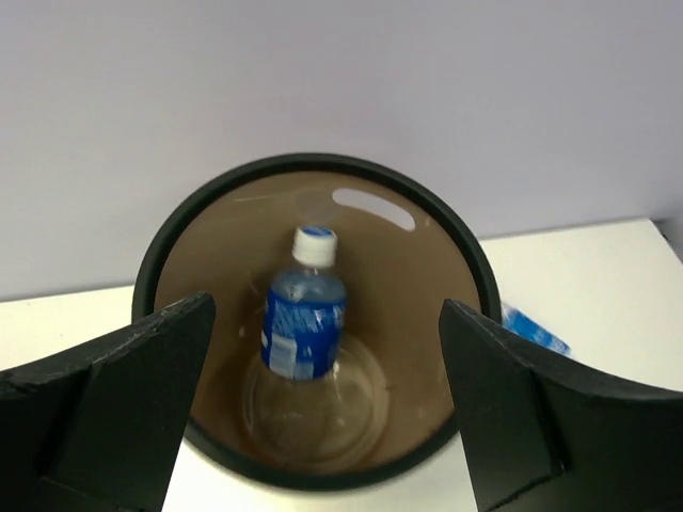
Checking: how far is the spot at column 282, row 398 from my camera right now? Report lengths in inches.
It's about 16.4 inches away.
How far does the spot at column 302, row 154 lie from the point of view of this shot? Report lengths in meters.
Depth: 0.270 meters.
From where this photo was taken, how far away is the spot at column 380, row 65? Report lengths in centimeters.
Approximately 30.8 centimeters.
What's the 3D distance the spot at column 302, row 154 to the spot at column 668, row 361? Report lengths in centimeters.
I'd say 49.3 centimeters.
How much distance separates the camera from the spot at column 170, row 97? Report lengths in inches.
Looks like 11.7 inches.
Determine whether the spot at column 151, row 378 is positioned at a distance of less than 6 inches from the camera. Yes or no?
Yes
